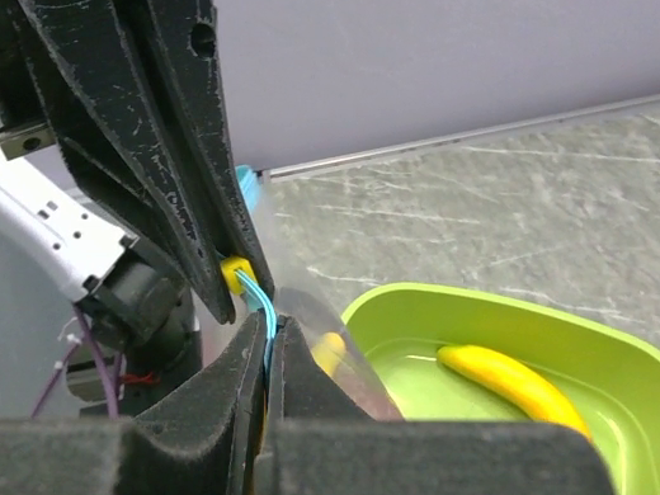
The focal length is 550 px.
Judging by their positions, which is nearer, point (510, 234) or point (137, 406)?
point (137, 406)

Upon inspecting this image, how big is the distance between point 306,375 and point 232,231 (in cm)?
7.5

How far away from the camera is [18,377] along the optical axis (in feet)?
1.828

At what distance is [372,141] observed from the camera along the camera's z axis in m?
0.774

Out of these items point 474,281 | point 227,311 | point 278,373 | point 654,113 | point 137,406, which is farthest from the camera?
point 654,113

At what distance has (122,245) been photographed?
455mm

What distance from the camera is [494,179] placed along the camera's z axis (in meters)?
0.682

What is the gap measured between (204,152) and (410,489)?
0.135m

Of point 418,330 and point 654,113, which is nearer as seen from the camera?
point 418,330

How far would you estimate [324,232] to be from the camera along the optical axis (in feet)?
2.148

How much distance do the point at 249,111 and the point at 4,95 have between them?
556mm

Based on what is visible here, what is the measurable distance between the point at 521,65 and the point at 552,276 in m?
0.304

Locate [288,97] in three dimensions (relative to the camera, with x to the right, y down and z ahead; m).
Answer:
(-0.054, -0.191, 0.703)

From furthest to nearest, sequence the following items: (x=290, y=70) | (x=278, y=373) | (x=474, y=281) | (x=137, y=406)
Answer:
(x=290, y=70) → (x=474, y=281) → (x=137, y=406) → (x=278, y=373)

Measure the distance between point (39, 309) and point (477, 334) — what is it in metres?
0.481

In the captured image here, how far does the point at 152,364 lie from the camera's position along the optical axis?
52.2cm

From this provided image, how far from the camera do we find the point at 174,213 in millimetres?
154

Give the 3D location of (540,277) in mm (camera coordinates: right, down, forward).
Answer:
(217, 31, 585)

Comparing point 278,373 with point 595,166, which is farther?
point 595,166

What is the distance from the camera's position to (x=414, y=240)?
633 mm

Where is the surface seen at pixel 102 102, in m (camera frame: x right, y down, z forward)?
(-0.058, -0.037, 0.137)

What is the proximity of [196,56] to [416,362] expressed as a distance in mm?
431

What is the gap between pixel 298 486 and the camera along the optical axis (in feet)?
0.102
